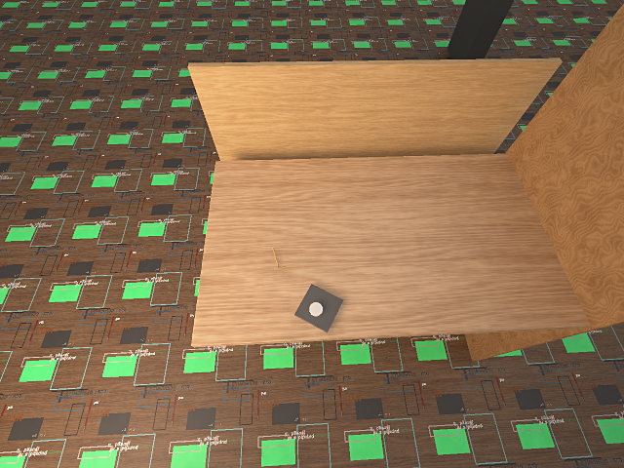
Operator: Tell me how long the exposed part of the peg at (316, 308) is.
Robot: around 0.7 cm
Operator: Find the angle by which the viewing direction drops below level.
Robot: around 61 degrees
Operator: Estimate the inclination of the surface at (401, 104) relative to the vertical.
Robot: around 0 degrees
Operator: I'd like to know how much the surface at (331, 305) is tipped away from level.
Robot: around 0 degrees
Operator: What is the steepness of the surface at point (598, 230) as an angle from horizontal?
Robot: around 90 degrees
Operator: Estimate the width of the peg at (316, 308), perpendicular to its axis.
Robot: around 4.0 cm
